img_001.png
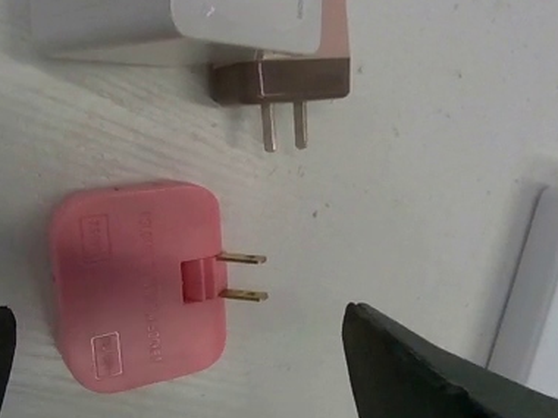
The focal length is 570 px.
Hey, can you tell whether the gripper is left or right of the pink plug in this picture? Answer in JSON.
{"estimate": "right"}
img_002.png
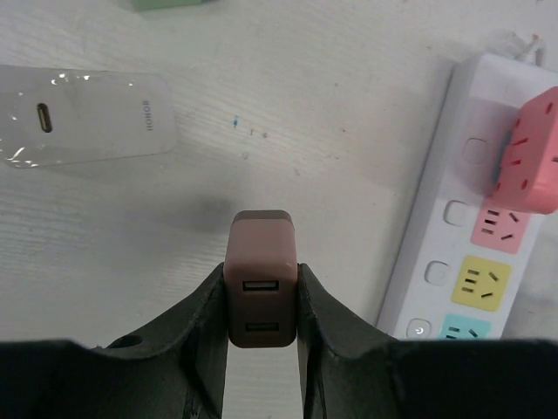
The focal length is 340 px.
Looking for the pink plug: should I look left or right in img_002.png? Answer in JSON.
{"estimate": "right"}
